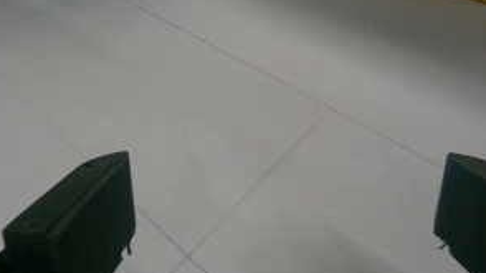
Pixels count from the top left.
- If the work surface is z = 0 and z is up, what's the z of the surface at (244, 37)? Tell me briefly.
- Its height is 0.0 centimeters.
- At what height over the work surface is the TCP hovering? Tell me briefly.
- The drop is 3.8 centimeters.
